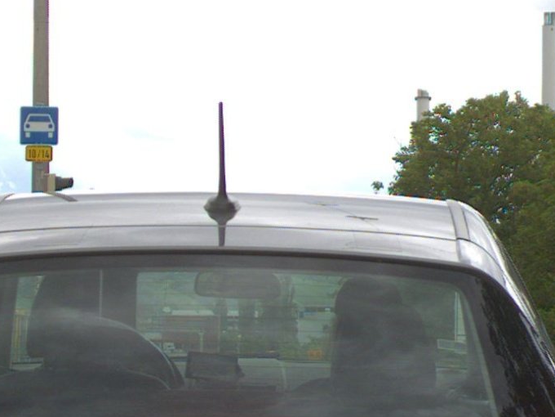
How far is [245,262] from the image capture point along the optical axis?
5229 millimetres

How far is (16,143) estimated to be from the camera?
43.7 metres

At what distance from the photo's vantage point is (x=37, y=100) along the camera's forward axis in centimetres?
4355

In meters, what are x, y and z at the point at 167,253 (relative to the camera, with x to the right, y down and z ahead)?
(-0.21, 0.09, 5.37)

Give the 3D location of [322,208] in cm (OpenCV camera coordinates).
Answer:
(10, 0, 613)

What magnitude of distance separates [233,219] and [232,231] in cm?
18

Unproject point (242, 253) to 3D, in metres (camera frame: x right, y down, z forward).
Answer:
(-0.06, 0.08, 5.22)

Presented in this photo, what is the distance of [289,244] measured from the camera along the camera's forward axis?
5223 mm

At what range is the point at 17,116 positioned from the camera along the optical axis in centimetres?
4371

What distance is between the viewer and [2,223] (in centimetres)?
563

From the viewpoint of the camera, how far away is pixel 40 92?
143ft

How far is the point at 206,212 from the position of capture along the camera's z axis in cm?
572

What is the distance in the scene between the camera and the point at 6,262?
5.39 m
